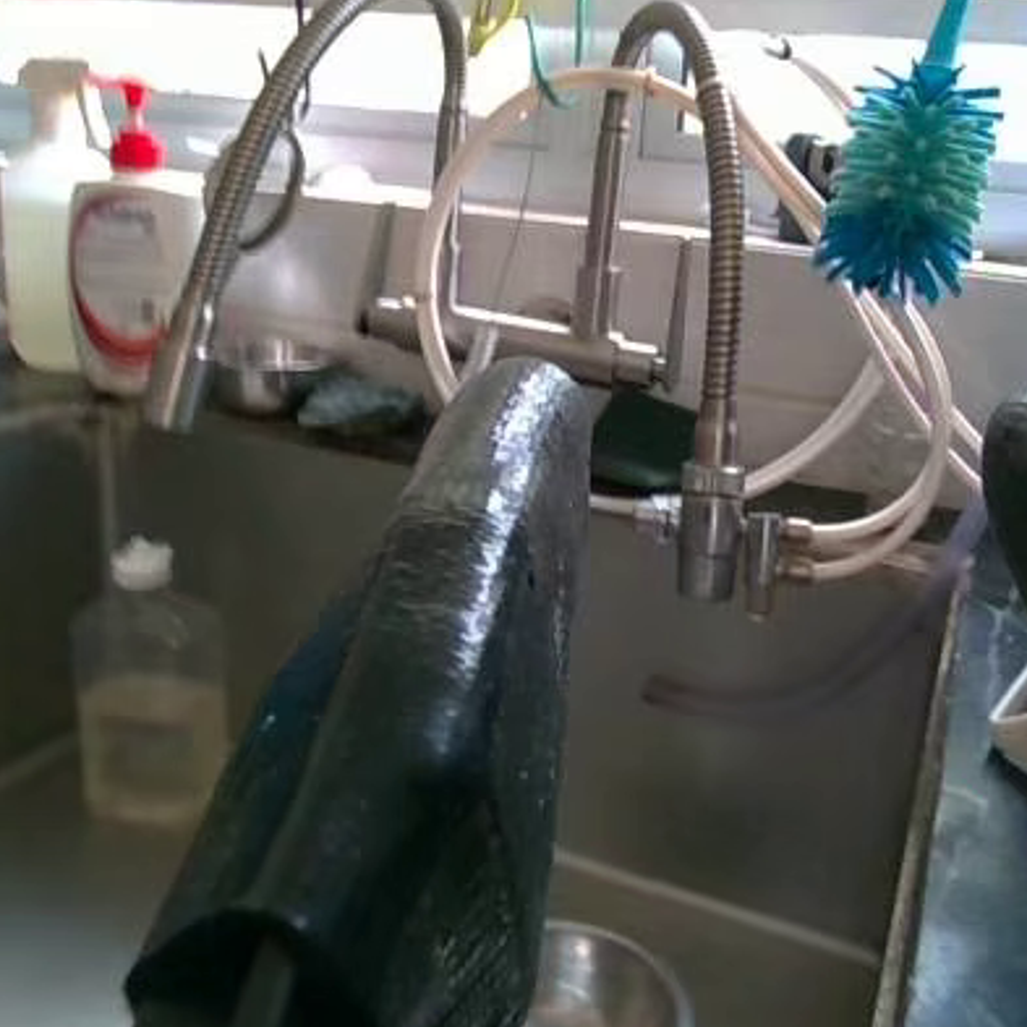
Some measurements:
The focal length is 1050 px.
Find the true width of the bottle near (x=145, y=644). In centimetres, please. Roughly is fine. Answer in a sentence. For the bottle near (x=145, y=644), the width is 8 cm.
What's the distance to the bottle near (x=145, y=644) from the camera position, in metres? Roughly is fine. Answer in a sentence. Looking through the camera, the bottle near (x=145, y=644) is about 0.59 m away.
